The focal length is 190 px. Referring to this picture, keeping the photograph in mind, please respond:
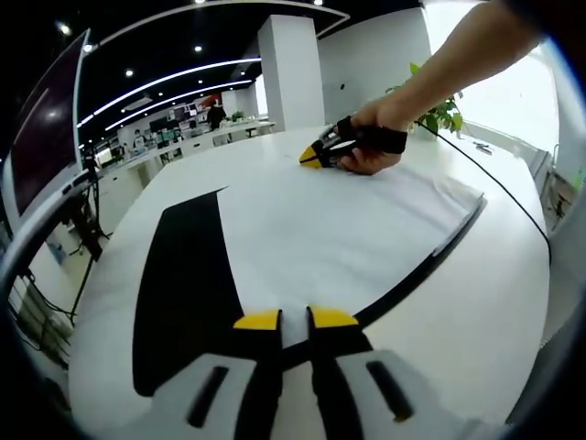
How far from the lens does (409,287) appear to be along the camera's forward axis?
124 mm

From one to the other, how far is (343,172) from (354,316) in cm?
24.2

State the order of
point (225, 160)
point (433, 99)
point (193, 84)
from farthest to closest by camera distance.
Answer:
point (193, 84) > point (225, 160) > point (433, 99)

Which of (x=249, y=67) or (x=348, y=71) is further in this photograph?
(x=249, y=67)

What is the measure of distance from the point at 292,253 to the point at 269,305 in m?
0.06

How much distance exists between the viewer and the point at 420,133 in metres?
0.69

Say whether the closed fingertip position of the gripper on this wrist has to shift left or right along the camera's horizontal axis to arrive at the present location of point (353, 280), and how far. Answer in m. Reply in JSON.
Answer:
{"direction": "right", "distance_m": 0.040}

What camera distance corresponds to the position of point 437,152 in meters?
0.46

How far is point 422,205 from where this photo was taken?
0.20m

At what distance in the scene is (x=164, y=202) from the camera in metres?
0.34

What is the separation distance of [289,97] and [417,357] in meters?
2.99

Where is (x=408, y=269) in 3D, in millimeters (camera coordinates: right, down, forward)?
(91, 39, 131)

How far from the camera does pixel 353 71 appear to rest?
2427 millimetres

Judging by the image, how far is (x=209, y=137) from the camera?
6.420 ft

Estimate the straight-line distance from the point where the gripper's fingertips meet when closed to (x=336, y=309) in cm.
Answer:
2.4

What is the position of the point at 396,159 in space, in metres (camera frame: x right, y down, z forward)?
(0.140, -0.084, 0.229)

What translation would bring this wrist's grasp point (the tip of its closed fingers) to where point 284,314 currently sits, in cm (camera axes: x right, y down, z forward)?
(-1.1, 0.5, 0.3)

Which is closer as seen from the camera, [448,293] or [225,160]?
[448,293]

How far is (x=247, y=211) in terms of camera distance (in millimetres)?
248

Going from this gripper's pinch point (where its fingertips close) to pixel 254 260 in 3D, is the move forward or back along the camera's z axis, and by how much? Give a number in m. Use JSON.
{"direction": "forward", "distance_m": 0.053}

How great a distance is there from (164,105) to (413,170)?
7296 millimetres

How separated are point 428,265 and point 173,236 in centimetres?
29.4

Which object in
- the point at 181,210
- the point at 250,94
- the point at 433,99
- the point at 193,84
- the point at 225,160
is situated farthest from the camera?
the point at 250,94

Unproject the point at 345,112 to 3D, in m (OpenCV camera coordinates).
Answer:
(0.908, -1.936, 2.993)

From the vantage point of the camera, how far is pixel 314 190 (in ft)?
0.87

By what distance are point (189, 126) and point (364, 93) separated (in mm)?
3766

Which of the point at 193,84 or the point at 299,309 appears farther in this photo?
the point at 193,84
